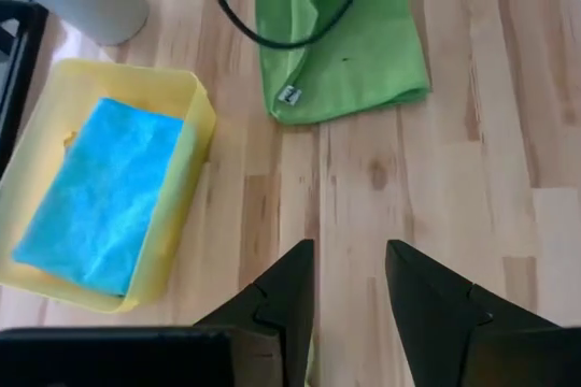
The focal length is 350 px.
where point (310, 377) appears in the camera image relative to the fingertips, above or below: below
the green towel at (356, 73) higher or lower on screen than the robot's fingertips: higher
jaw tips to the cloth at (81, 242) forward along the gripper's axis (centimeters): 23.3
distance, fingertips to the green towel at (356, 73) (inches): 14.0
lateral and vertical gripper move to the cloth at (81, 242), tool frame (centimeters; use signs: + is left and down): 27.1, 11.6
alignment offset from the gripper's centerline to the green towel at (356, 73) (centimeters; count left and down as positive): -2.8, -5.2
